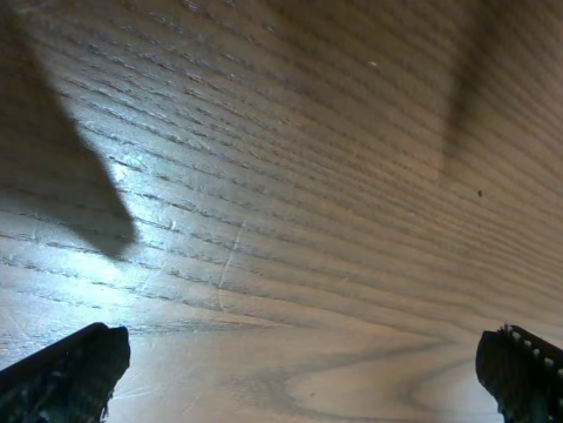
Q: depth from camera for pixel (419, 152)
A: 11.8 cm
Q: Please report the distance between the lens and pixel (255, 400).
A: 17.6 cm
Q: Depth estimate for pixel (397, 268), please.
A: 14.9 cm
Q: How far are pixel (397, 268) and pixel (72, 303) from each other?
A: 11.3 cm
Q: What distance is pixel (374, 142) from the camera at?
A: 11.1 cm
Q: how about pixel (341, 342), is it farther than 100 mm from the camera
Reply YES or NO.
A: YES
